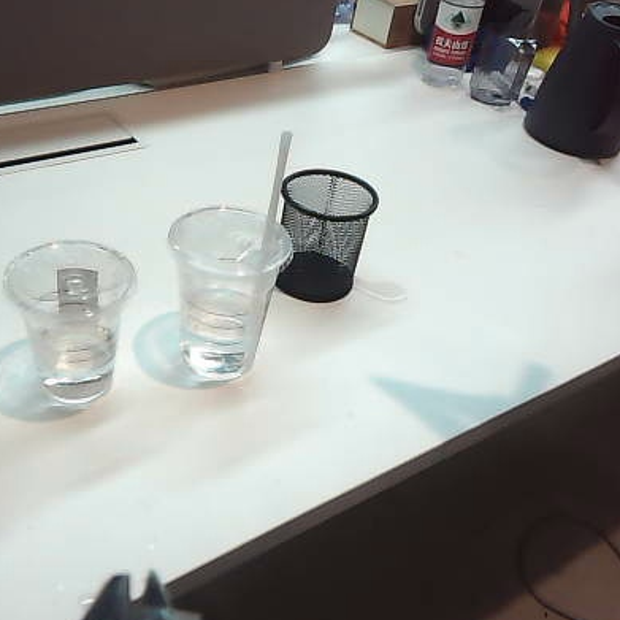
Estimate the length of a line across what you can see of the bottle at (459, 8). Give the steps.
Actual size ≈ 6.4 cm
Edges: (439, 3), (480, 14)
Size in the image = sqrt((480 - 439)^2 + (14 - 3)^2) = 42 px
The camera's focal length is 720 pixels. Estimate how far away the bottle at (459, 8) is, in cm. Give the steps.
Distance = focal length * actual size / size in the image = 720 * 6.4 / 42 = 109.7 cm
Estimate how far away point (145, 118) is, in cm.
99.9
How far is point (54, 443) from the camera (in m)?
0.545
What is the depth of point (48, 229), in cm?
76.8
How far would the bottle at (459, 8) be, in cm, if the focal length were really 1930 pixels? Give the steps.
Distance = focal length * actual size / size in the image = 1930 * 6.4 / 42 = 294.1 cm
